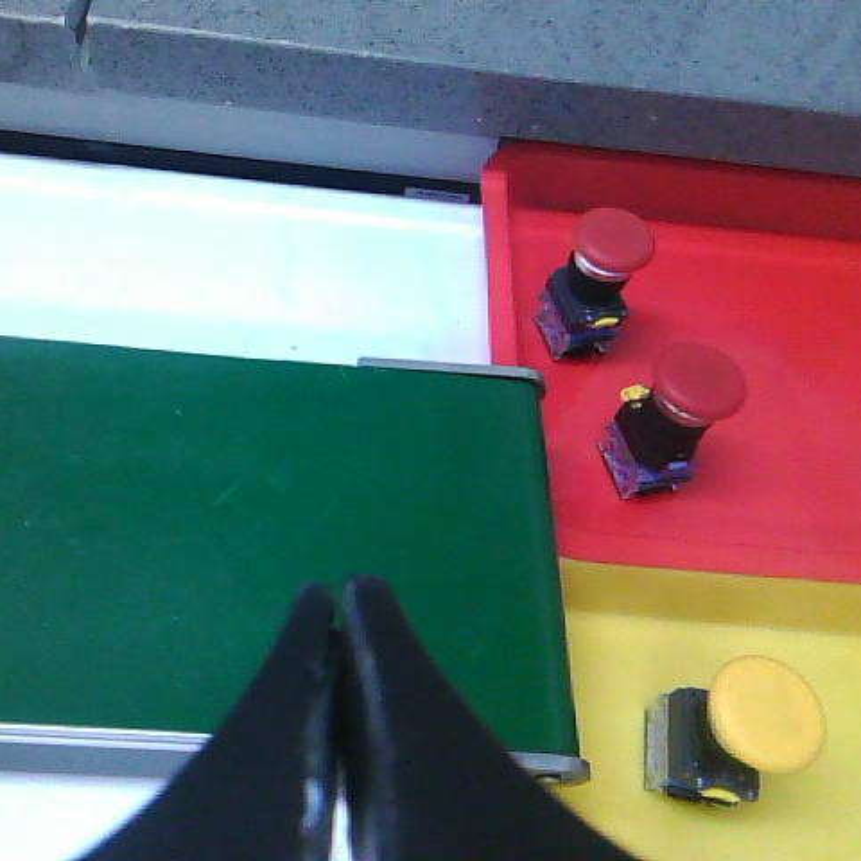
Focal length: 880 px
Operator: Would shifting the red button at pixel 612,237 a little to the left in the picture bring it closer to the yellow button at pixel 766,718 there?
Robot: no
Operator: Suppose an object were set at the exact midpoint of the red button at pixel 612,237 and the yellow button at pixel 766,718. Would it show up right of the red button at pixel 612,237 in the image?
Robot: yes
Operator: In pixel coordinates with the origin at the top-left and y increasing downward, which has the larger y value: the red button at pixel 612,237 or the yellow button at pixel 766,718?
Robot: the yellow button
